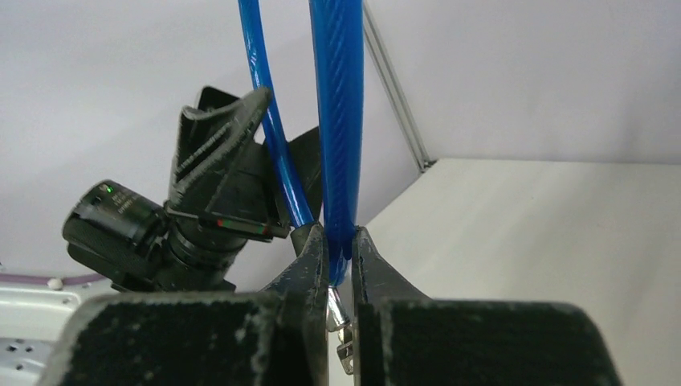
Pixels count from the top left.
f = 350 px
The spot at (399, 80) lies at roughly 0.92 metres from the camera.
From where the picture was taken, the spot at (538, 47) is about 0.63 metres away.
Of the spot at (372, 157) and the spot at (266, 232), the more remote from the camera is the spot at (372, 157).
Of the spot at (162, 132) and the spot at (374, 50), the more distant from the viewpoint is the spot at (374, 50).
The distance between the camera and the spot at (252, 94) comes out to 0.18 metres.
